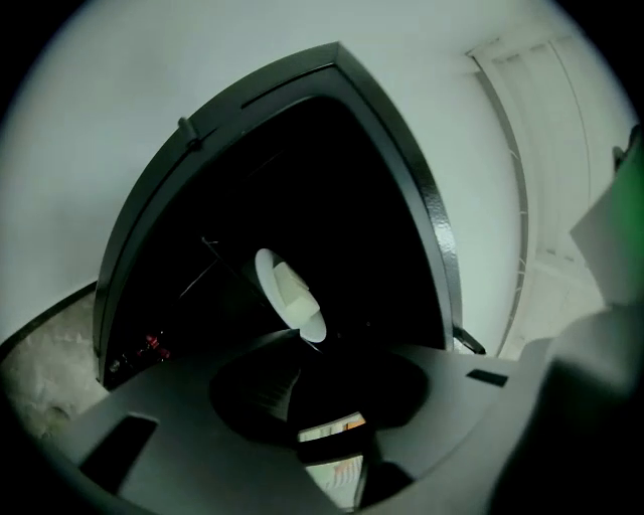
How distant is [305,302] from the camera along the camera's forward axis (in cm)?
17.4

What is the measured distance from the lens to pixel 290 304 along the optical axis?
6.29 inches

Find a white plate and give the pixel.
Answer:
(267,274)
